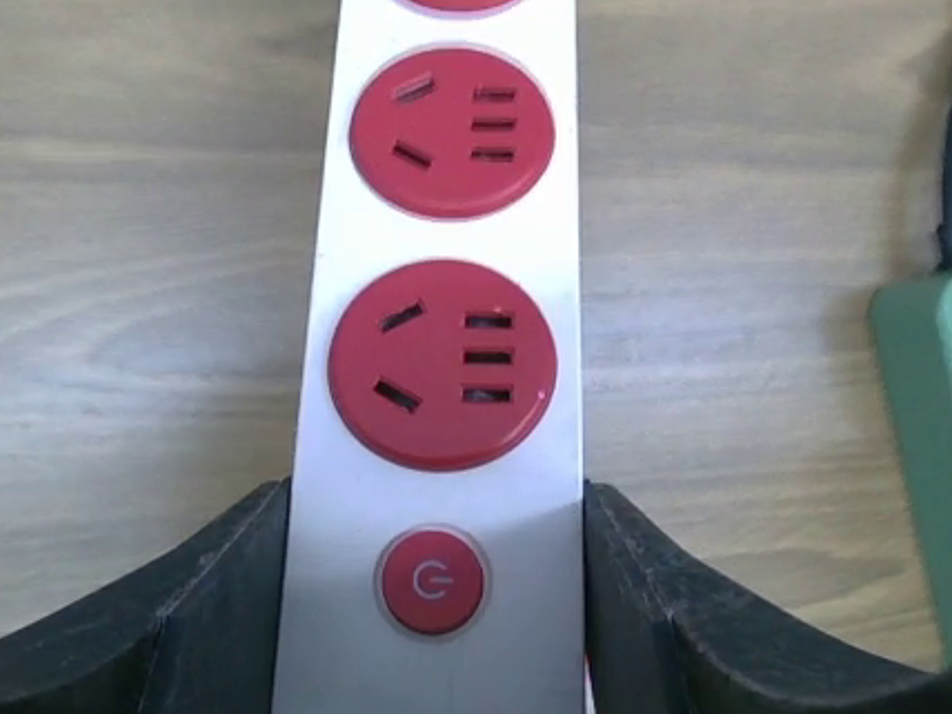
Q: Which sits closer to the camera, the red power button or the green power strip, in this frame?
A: the red power button
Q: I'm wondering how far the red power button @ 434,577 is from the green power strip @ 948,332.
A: 0.18m
